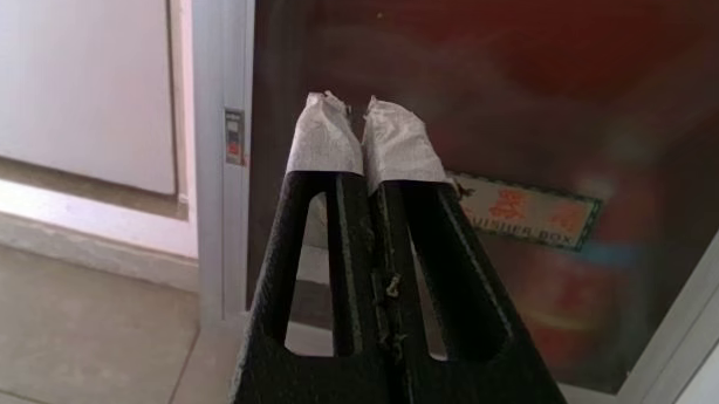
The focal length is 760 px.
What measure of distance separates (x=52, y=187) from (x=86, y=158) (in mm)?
92

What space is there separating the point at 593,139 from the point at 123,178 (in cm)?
82.6

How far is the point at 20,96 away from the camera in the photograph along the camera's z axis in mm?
1214

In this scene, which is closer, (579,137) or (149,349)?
(579,137)

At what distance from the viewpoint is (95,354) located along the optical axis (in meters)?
1.283

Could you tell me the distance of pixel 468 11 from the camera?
736 millimetres

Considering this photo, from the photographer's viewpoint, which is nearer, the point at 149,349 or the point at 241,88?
the point at 241,88

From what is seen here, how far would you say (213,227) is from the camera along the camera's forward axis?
3.340ft

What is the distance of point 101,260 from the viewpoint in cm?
139.8

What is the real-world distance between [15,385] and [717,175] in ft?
3.543

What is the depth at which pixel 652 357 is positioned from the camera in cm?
98.6

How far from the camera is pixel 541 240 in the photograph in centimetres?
91.5

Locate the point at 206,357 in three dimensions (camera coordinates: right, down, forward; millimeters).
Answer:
(-268, 267, 1301)

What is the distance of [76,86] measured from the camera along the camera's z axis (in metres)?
1.176

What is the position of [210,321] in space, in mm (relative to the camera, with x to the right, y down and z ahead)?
(-232, 182, 1154)

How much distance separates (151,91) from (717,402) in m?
0.867

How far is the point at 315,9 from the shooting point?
76.7 cm

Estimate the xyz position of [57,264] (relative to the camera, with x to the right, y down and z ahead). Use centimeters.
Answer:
(-58.1, 11.9, 141.0)

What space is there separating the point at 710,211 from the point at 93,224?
1009mm

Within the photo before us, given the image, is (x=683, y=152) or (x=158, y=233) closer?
(x=683, y=152)

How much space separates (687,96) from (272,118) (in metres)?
0.436
